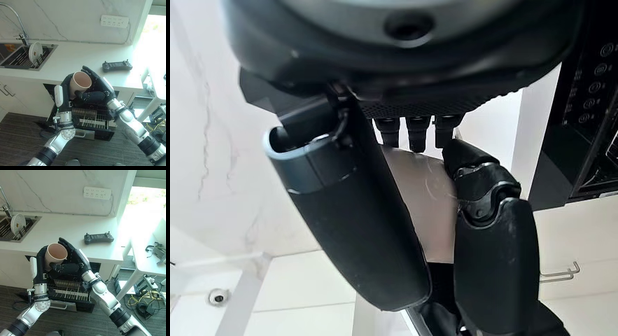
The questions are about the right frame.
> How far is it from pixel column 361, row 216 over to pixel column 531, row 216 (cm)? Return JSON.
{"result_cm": 9.0}
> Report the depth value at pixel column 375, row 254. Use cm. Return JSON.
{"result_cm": 7.8}
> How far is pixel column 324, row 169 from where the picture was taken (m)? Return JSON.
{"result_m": 0.062}
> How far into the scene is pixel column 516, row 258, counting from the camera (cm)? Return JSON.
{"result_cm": 10.8}
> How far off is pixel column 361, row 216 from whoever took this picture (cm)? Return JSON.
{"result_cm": 7.0}
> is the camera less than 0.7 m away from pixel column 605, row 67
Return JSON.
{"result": true}
